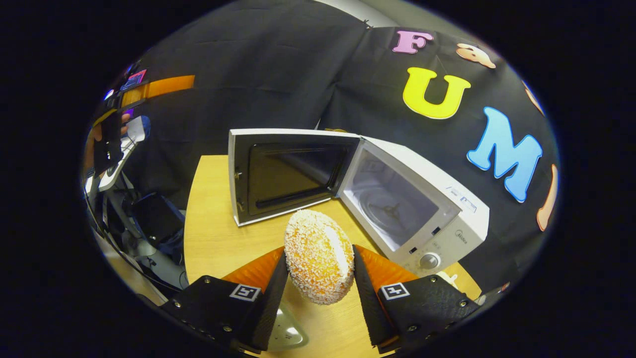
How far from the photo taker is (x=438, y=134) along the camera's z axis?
19.46 inches

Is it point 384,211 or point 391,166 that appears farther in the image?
point 384,211

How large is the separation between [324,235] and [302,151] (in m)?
0.224

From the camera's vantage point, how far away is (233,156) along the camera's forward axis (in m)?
0.215

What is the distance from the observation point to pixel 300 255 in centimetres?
11.4

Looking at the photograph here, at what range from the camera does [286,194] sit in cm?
37.1

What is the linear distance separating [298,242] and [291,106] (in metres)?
1.152

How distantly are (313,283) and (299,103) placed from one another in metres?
1.201

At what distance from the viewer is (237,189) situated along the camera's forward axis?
0.259 metres

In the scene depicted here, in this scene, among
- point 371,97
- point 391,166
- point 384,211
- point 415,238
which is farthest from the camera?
point 371,97

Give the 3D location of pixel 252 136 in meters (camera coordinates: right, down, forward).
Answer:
(-0.099, -0.078, 0.216)

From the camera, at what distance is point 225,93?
0.753m

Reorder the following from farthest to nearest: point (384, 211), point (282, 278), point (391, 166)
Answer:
point (384, 211) > point (391, 166) > point (282, 278)

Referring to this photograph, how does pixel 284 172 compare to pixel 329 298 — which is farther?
pixel 284 172

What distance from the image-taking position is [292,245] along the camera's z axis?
0.122 metres

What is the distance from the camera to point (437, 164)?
1.725 ft

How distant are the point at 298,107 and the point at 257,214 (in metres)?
1.006

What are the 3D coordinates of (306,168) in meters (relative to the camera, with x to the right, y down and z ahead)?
(-0.028, -0.035, 0.358)

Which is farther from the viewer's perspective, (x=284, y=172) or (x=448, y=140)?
(x=448, y=140)

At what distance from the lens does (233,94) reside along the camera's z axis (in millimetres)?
785

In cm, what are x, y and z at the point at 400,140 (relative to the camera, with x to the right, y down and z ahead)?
(39.3, -22.7, 66.7)

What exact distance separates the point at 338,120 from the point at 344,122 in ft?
0.158

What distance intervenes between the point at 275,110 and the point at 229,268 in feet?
3.638
